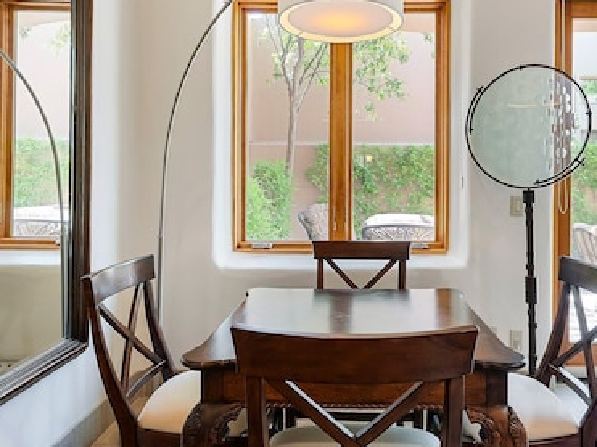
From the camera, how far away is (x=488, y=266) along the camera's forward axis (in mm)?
3102

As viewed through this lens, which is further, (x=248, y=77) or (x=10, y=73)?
(x=248, y=77)

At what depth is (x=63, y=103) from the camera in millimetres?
2465

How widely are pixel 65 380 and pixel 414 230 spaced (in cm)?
201

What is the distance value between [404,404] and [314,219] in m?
2.24

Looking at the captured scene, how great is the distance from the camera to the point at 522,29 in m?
2.99

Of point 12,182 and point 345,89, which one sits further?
point 345,89

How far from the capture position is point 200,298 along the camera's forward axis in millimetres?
3242

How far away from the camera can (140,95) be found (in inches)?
125

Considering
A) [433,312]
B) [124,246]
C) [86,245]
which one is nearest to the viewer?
[433,312]

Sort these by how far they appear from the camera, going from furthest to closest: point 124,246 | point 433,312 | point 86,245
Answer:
1. point 124,246
2. point 86,245
3. point 433,312

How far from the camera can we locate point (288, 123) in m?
3.42

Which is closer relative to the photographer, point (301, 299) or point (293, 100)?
point (301, 299)

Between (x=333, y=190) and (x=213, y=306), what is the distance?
0.96m

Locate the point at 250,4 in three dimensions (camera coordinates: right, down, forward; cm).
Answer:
(-29, -133, 337)

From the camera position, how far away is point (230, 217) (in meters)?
3.45

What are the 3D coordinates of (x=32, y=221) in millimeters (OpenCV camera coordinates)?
(-1020, -15, 2278)

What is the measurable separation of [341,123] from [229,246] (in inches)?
39.5

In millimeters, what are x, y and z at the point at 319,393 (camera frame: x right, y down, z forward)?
(61, 462, 1583)

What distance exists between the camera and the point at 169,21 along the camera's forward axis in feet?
10.3

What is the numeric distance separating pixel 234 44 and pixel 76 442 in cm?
225

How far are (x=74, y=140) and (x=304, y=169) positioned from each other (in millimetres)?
1358

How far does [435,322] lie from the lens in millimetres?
1944
